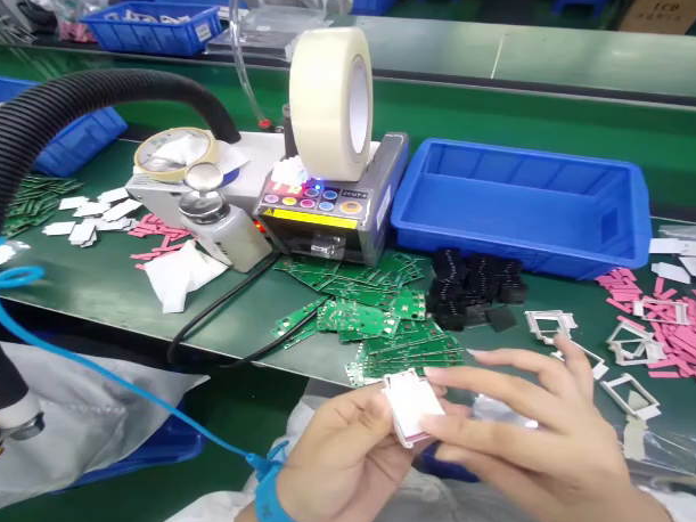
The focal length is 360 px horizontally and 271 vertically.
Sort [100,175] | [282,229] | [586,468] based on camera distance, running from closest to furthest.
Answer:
[586,468] < [282,229] < [100,175]

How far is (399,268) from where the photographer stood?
401 millimetres

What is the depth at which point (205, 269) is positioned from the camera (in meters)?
0.411

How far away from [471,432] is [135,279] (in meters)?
0.414

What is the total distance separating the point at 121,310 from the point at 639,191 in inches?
23.36

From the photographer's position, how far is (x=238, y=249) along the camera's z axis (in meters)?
0.378

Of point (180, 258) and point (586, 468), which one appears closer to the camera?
point (586, 468)

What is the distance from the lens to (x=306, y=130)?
0.744 feet

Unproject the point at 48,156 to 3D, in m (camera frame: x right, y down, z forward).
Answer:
(-0.414, -0.192, 0.490)

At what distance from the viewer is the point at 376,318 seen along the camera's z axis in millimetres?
357

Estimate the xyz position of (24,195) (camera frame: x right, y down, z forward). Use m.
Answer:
(-0.444, -0.120, 0.488)

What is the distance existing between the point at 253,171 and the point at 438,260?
0.240 m

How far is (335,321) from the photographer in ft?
1.183

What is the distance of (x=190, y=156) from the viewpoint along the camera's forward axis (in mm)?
363

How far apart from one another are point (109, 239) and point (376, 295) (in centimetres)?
36.2

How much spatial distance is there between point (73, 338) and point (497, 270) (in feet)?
2.200

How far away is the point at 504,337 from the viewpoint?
35.7cm

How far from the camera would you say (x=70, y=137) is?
50.7cm

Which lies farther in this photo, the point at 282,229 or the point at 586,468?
the point at 282,229

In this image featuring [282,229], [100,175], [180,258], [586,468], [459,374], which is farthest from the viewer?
[100,175]

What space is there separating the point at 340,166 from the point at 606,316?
346 mm

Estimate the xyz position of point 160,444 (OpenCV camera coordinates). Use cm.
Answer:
(-44.7, 58.2, 86.1)
